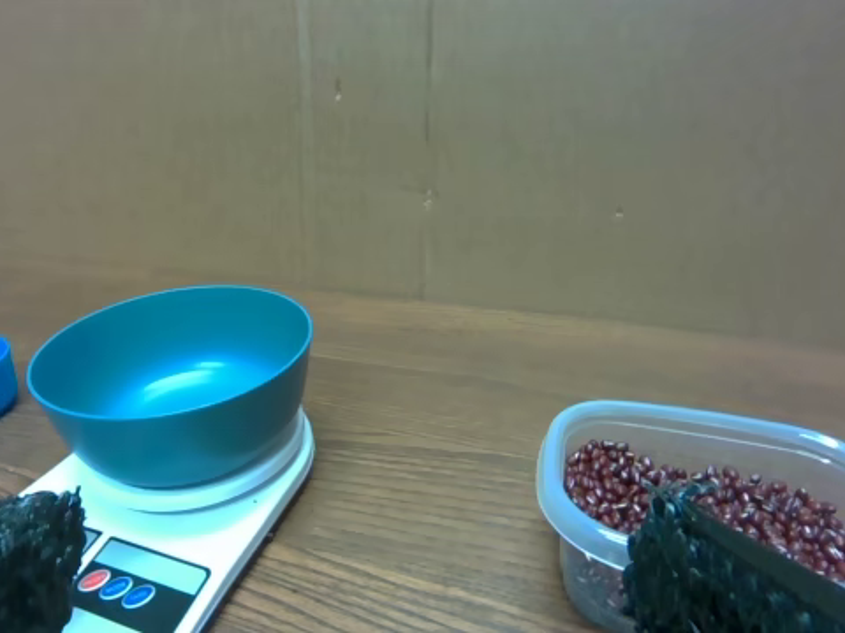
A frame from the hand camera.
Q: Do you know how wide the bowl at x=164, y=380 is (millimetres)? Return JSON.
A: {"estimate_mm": 137}
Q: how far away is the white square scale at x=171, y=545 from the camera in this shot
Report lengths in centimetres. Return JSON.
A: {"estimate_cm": 30.7}
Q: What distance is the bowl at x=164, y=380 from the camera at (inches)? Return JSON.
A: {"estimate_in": 16.5}
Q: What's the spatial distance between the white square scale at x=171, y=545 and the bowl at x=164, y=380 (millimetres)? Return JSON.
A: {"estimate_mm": 142}
